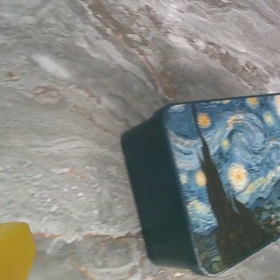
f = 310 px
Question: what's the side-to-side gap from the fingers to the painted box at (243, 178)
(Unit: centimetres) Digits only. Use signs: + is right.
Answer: 4.7

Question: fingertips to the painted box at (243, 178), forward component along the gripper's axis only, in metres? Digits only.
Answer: 0.147

